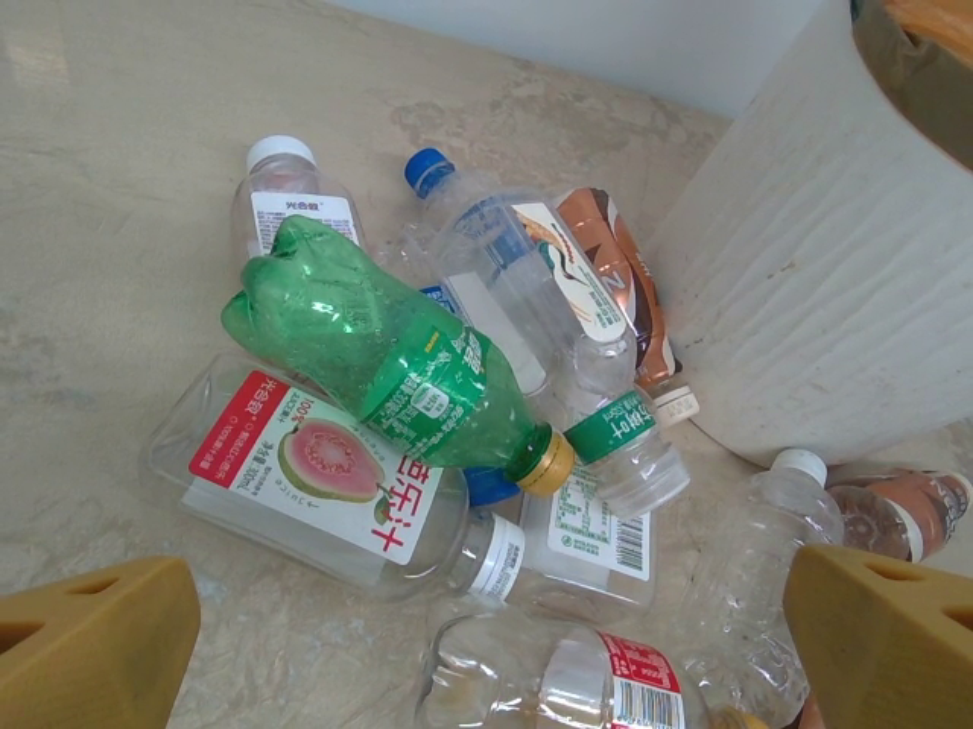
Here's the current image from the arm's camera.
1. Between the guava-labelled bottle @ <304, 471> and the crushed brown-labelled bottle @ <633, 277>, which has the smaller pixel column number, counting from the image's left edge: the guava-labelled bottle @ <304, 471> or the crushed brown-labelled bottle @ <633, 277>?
the guava-labelled bottle
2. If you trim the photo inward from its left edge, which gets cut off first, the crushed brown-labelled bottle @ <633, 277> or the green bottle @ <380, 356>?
the green bottle
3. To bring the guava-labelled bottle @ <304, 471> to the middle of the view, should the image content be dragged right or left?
right
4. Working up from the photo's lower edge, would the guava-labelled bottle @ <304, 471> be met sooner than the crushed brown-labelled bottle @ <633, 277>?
yes
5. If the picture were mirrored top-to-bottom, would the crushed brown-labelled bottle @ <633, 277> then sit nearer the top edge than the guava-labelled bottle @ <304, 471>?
no
